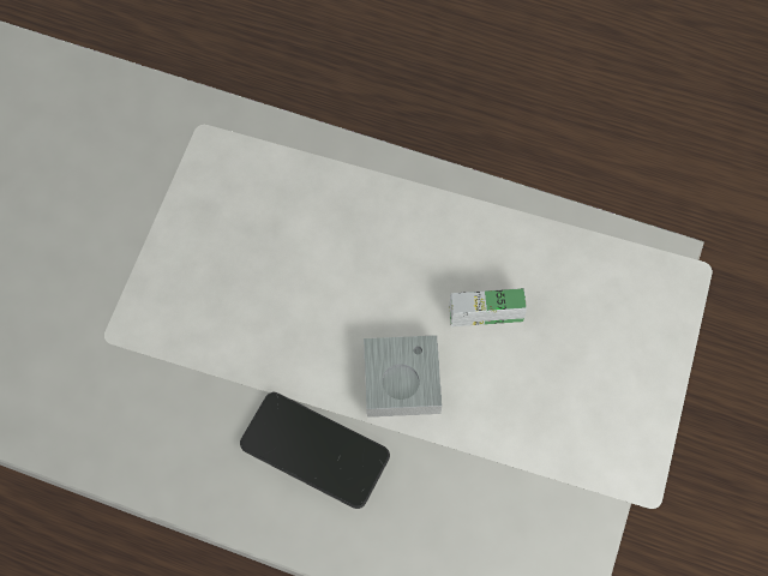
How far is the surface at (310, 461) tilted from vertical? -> 90 degrees
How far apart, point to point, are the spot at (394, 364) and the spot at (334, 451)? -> 111 millimeters
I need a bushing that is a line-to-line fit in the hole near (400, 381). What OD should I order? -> 39 millimeters
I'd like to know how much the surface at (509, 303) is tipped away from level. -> 2 degrees
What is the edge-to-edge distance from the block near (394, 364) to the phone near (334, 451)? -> 21 millimeters
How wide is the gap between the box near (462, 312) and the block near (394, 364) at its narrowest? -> 26 millimeters
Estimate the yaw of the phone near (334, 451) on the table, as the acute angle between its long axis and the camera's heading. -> 62 degrees
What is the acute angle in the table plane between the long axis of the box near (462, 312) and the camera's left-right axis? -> 4 degrees
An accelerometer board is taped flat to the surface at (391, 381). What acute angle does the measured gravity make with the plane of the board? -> 89 degrees
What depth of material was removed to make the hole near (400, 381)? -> 7 millimeters
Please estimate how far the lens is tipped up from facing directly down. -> 23 degrees
